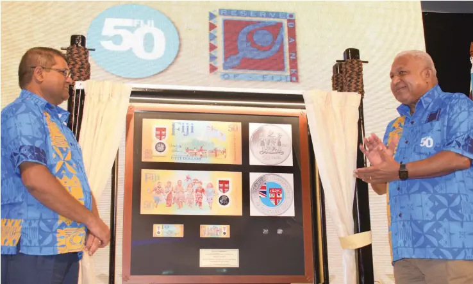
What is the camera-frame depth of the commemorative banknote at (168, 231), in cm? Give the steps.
Edges: (152, 230), (183, 230)
Actual size across the view: about 20.0 cm
Size in the image = 183 - 152 = 31 px
Focal length: about 490 px
Distance from the camera = focal length * actual size / size in the image = 490 * 20.0 / 31 = 316.1 cm
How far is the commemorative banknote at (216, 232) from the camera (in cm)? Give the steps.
Edges: (199, 231), (230, 231)
Actual size across the view: about 19.8 cm
Size in the image = 230 - 199 = 31 px
Distance from the camera = focal length * actual size / size in the image = 490 * 19.8 / 31 = 313.0 cm
